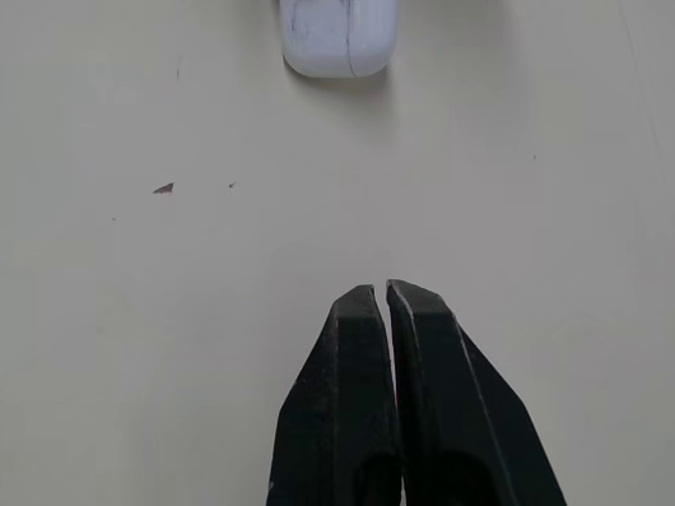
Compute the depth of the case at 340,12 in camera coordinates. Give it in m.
0.170 meters
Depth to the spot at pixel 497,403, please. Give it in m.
0.065 meters
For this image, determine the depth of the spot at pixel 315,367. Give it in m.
0.071 meters
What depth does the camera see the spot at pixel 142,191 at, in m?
0.166 meters
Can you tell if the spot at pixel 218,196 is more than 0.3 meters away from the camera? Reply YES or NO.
NO
